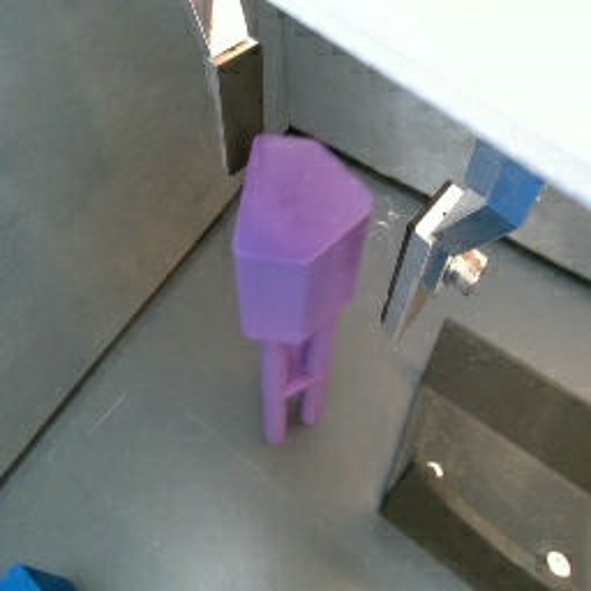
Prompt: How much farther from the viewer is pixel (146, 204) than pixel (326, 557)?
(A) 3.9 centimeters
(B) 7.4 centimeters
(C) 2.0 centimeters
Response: B

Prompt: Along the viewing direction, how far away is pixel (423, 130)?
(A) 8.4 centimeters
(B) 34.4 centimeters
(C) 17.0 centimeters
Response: B

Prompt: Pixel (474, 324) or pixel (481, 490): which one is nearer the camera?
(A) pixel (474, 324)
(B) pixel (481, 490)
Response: B

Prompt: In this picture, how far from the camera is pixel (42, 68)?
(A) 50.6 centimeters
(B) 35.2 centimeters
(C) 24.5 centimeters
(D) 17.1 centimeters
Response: C

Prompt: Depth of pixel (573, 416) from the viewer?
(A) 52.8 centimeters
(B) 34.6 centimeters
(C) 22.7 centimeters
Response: C

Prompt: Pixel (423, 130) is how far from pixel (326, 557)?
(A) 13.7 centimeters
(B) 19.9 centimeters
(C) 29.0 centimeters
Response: C

